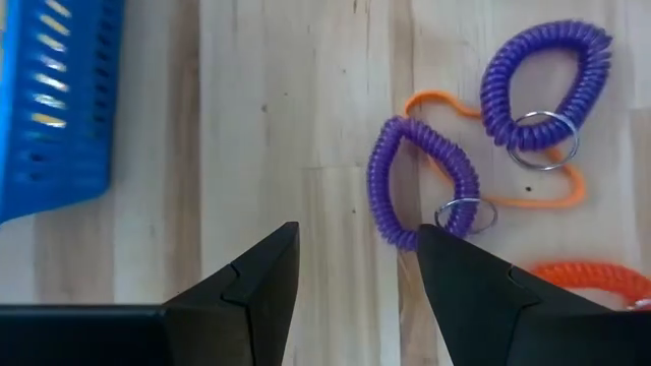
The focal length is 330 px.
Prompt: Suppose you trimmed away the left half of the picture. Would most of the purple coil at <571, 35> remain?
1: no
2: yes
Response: 2: yes

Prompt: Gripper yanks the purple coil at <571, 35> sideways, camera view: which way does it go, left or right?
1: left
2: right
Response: 1: left

